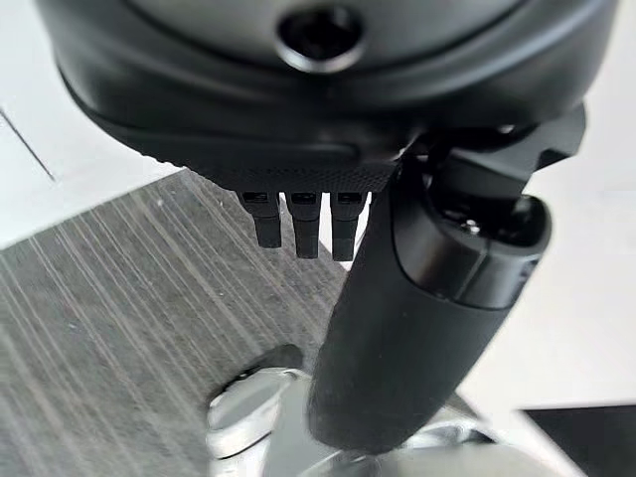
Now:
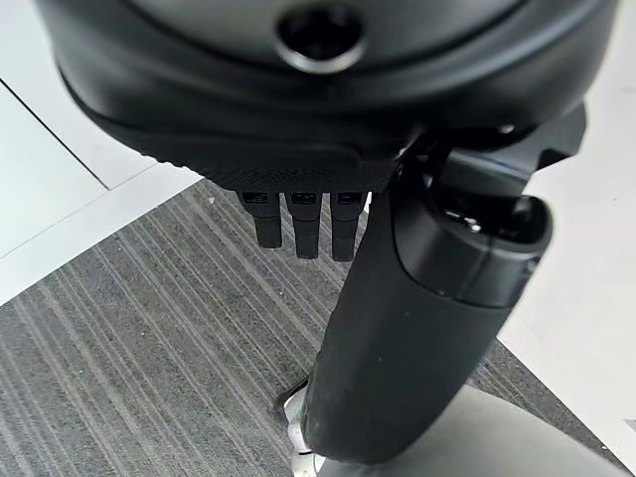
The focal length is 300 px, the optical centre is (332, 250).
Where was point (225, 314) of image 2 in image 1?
[162, 311]
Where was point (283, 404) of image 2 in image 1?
[213, 399]
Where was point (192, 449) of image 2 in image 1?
[115, 443]
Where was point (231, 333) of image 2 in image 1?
[166, 330]
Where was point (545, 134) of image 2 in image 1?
on the gripper
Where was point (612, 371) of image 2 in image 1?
[495, 367]
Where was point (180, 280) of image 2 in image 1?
[118, 276]
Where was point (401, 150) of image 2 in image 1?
on the gripper
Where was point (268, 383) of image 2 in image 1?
[201, 379]
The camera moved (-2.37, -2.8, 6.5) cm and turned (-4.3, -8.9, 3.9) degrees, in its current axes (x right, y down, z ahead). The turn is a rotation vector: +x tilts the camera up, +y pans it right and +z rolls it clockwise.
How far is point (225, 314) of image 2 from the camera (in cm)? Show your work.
Match in image 1: (162, 311)
Lens distortion: small
Corrected for the turn = (162, 311) rotated by (4.3, 8.9, -3.9) degrees = (224, 293)
Parallax in y = 293 - 314 = -21 px
Pixels from centre = 293 - 250 = 43 px
Depth = (focal length × move down - pixels from centre × move ahead) / parallax = (300 × (-2.8) - 43 × 6.5) / (-21) = (-840 - 279.5) / (-21) = -1119.5 / (-21) = 53.3 cm
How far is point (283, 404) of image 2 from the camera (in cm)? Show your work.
Match in image 1: (213, 399)
Lens distortion: small
Corrected for the turn = (213, 399) rotated by (4.3, 8.9, -3.9) degrees = (276, 372)
Parallax in y = 372 - 404 = -32 px
Pixels from centre = 372 - 250 = 122 px
Depth = (focal length × move down - pixels from centre × move ahead) / parallax = (300 × (-2.8) - 122 × 6.5) / (-32) = (-840 - 793) / (-32) = -1633 / (-32) = 51.0 cm
